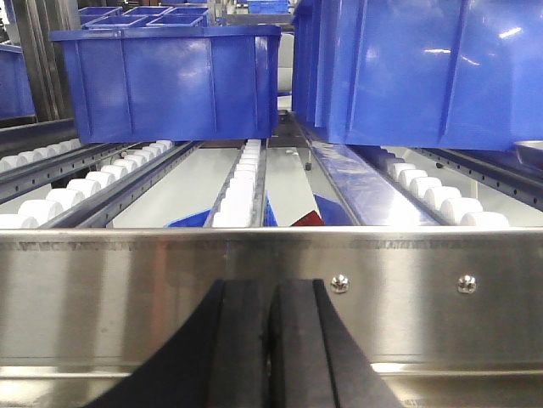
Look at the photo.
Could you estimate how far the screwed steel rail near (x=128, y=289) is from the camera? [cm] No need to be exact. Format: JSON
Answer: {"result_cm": 20}
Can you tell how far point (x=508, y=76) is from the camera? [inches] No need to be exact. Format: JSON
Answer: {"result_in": 17}
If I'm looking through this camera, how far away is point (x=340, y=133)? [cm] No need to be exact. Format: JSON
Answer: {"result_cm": 47}
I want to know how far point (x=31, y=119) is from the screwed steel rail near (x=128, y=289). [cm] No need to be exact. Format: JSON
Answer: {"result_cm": 94}
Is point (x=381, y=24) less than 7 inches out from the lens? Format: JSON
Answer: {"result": false}
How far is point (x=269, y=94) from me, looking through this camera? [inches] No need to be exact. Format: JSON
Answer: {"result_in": 26}
